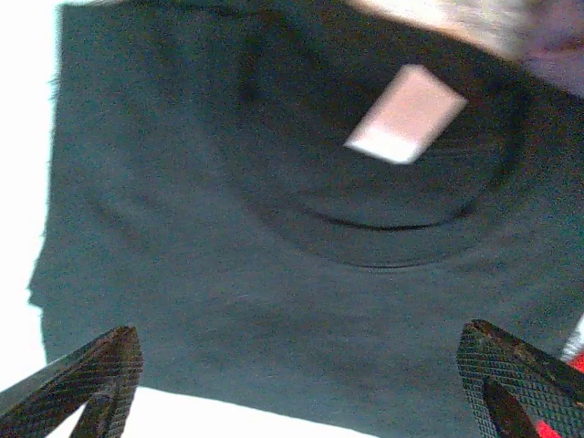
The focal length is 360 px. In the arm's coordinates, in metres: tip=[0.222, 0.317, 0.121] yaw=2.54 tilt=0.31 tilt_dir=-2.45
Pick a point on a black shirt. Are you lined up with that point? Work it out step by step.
Black shirt: at (274, 246)
Where the gripper would land: (281, 245)
Gap right in the image ≈ -0.004 m
Gap up in the image ≈ -0.001 m
Image right, in the arm's axes = (cos(yaw), sin(yaw)) = (cos(2.54), sin(2.54)) = (-0.824, 0.566)
Image up, in the arm's axes = (-sin(yaw), cos(yaw)) = (-0.566, -0.824)
Move = gap right × image right + gap up × image up = -0.004 × (-0.824, 0.566) + (-0.001) × (-0.566, -0.824) = (0.004, -0.001) m
Target = tip + move = (0.222, 0.317) + (0.004, -0.001) = (0.226, 0.316) m
Length of the move = √(0.004² + (-0.001)²) = 0.004 m
Lined up (within 0.02 m)? 0.004 < 0.02, so yes
